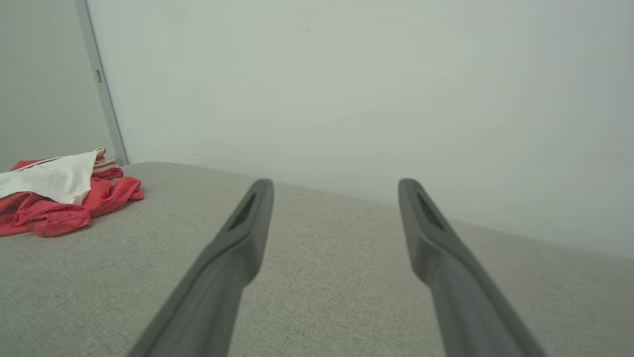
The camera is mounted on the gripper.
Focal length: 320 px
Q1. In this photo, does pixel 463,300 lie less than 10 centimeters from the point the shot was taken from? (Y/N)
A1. Y

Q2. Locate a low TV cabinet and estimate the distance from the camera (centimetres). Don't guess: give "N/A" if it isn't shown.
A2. N/A

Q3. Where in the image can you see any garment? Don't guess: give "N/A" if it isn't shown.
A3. 44,203

